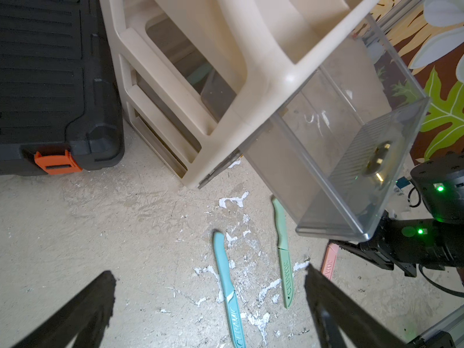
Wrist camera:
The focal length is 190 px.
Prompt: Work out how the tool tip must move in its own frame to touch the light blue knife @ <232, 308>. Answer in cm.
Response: right 3.0, down 21.6 and forward 11.1

